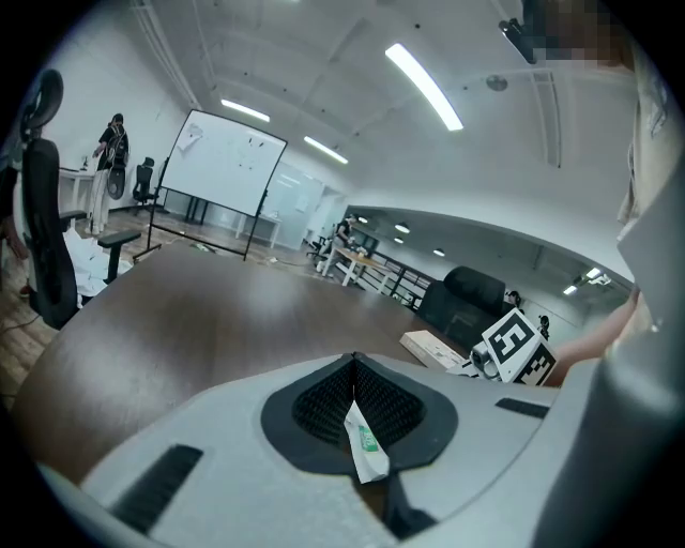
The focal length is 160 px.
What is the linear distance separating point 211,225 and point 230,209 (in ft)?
10.368

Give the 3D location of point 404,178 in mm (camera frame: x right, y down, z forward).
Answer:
(1335, -2325, 3458)

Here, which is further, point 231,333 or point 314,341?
point 314,341

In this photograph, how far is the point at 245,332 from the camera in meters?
0.274

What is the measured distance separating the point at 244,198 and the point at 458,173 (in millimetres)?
3396

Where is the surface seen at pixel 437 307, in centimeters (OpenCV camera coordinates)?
(51.3, 19.3, 86.1)

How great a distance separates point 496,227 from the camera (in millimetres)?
1856

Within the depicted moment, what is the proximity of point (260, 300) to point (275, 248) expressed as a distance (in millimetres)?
4012

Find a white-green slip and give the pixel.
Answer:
(364, 448)

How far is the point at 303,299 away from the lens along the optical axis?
51.6 cm

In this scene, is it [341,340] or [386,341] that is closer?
[341,340]

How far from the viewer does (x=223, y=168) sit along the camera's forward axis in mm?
1221

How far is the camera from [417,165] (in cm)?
312.2

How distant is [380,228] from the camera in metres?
5.878

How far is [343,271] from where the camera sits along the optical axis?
182.26 inches

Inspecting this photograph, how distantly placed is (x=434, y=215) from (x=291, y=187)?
3841 mm

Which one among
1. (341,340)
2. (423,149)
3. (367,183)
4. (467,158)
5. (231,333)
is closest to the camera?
(231,333)

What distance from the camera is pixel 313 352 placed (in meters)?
0.310
